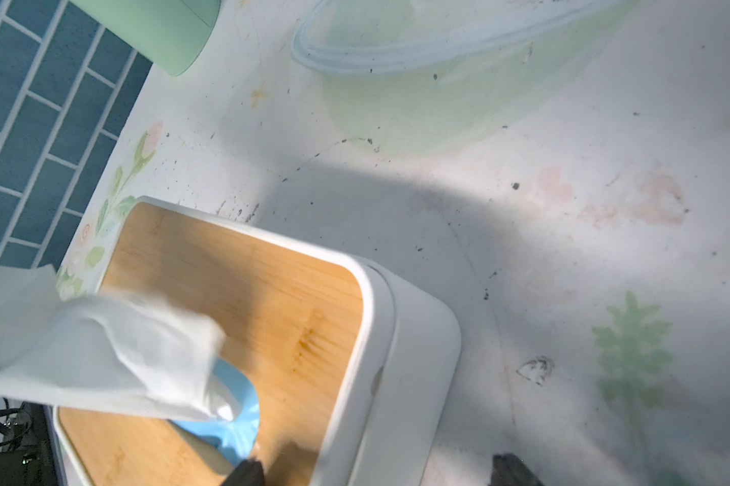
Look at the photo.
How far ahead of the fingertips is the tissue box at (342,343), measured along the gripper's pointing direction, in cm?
1

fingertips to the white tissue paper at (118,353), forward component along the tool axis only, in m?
0.02

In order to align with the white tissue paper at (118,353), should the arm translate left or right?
left

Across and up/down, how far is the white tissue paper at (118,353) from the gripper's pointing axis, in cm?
8 to the left, then 2 up

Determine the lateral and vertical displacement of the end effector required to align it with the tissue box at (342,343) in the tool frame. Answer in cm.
1 to the left, then 3 up

